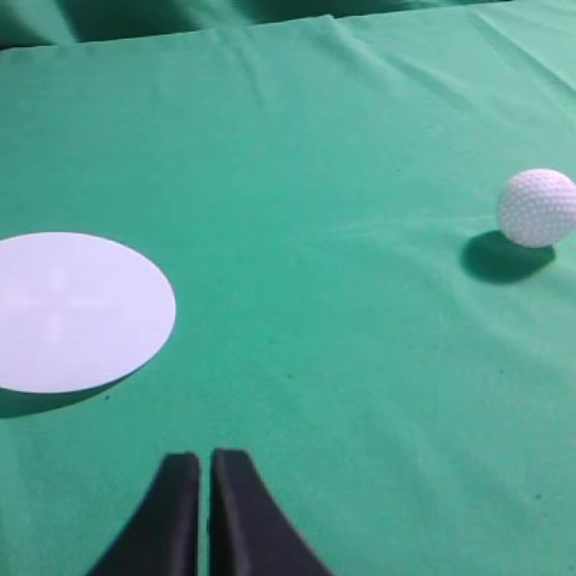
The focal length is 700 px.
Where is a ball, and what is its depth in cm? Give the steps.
Position in the image: (539, 207)
Edge pixels: (540, 168), (540, 247)
Apparent size = 247 - 168 = 79 px
Physical size ≈ 3.9 cm
Distance = focal length · physical size / apparent size = 700 · 3.9 / 79 = 34.6 cm
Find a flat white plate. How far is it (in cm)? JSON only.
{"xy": [52, 311], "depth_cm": 34.6}
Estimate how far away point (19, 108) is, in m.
0.560
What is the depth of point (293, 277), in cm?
36.7
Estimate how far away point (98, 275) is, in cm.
36.6
